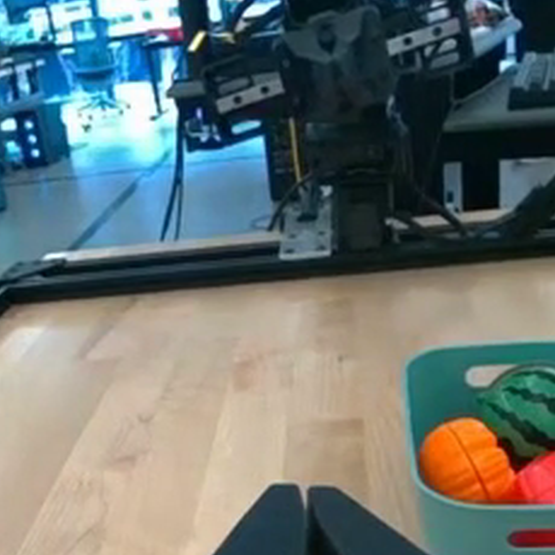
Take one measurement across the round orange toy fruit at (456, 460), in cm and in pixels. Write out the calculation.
Real span: about 4.2 cm
Edges: (418, 460), (507, 460)
Span in pixels = 507 - 418 = 89 px
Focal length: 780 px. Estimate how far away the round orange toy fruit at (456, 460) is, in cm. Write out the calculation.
Distance from the camera = focal length * real span / span in pixels = 780 * 4.2 / 89 = 36.8 cm
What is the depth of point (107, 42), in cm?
478.7
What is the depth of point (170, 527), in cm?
41.8
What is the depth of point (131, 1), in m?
4.709
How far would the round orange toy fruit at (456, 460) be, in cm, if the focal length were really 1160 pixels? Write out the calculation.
Distance from the camera = focal length * real span / span in pixels = 1160 * 4.2 / 89 = 54.7 cm
